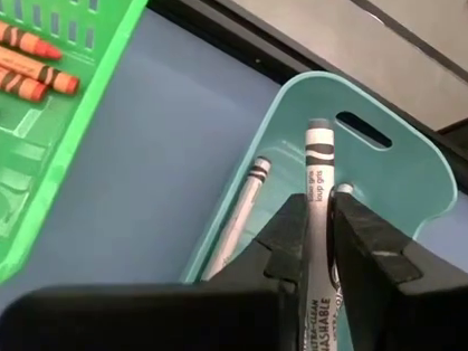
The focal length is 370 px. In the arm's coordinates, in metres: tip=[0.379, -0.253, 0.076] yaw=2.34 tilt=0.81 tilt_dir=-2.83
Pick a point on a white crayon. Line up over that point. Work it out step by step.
White crayon: pixel (246, 208)
Spot straight below the gripper: (241, 241)
Offset right in the picture ≈ -0.016 m
Offset up in the picture ≈ 0.005 m
Picture right, in the arm's axes = (cos(yaw), sin(yaw)) = (cos(2.34), sin(2.34)) = (-0.696, 0.718)
Picture up, in the arm's axes = (-sin(yaw), cos(yaw)) = (-0.718, -0.696)
Move = offset right × picture right + offset up × picture up = -0.016 × (-0.696, 0.718) + 0.005 × (-0.718, -0.696) = (0.008, -0.015) m
Goal = tip + move = (0.379, -0.253) + (0.008, -0.015) = (0.387, -0.268) m
Distance to move = √(0.008² + (-0.015)²) = 0.017 m
Already lined up (within 0.02 m)? 0.017 < 0.02, so yes
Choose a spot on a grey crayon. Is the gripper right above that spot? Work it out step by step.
Grey crayon: pixel (317, 163)
Spot straight below the gripper: (241, 241)
Offset right in the picture ≈ -0.007 m (as if seen from straight overhead; perspective puts the point's pixel right of the landing spot)
Offset up in the picture ≈ 0.012 m
Picture right, in the arm's axes = (cos(yaw), sin(yaw)) = (cos(2.34), sin(2.34)) = (-0.696, 0.718)
Picture up, in the arm's axes = (-sin(yaw), cos(yaw)) = (-0.718, -0.696)
Move = offset right × picture right + offset up × picture up = -0.007 × (-0.696, 0.718) + 0.012 × (-0.718, -0.696) = (-0.004, -0.013) m
Goal = tip + move = (0.379, -0.253) + (-0.004, -0.013) = (0.375, -0.266) m
Distance to move = √((-0.004)² + (-0.013)²) = 0.014 m
Lined up (within 0.02 m)? 0.014 < 0.02, so yes
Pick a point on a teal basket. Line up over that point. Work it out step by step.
Teal basket: pixel (381, 174)
Spot straight below the gripper: (241, 241)
Offset right in the picture ≈ 0.070 m
Offset up in the picture ≈ 0.035 m
Picture right, in the arm's axes = (cos(yaw), sin(yaw)) = (cos(2.34), sin(2.34)) = (-0.696, 0.718)
Picture up, in the arm's axes = (-sin(yaw), cos(yaw)) = (-0.718, -0.696)
Move = offset right × picture right + offset up × picture up = 0.070 × (-0.696, 0.718) + 0.035 × (-0.718, -0.696) = (-0.074, 0.026) m
Goal = tip + move = (0.379, -0.253) + (-0.074, 0.026) = (0.305, -0.227) m
Distance to move = √((-0.074)² + 0.026²) = 0.078 m
Already lined up (within 0.02 m)? 0.078 ≥ 0.02, so no
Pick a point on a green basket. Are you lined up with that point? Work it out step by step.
Green basket: pixel (34, 119)
Spot straight below the gripper: (241, 241)
Offset right in the picture ≈ -0.095 m
Offset up in the picture ≈ 0.044 m
Picture right, in the arm's axes = (cos(yaw), sin(yaw)) = (cos(2.34), sin(2.34)) = (-0.696, 0.718)
Picture up, in the arm's axes = (-sin(yaw), cos(yaw)) = (-0.718, -0.696)
Move = offset right × picture right + offset up × picture up = -0.095 × (-0.696, 0.718) + 0.044 × (-0.718, -0.696) = (0.035, -0.099) m
Goal = tip + move = (0.379, -0.253) + (0.035, -0.099) = (0.414, -0.352) m
Distance to move = √(0.035² + (-0.099)²) = 0.105 m
Lined up (within 0.02 m)? 0.105 ≥ 0.02, so no
